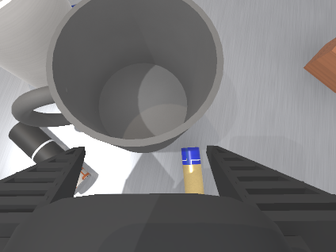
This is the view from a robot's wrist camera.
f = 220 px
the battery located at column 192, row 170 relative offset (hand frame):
right 1.4 inches, down 1.9 inches, forward 1.7 inches
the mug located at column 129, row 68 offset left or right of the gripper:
left 0.6 inches
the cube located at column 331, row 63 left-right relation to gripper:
right
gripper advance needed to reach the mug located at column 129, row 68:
4.2 inches
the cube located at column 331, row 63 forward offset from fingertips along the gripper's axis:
3.2 inches
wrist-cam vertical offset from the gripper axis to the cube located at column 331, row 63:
up 0.9 inches
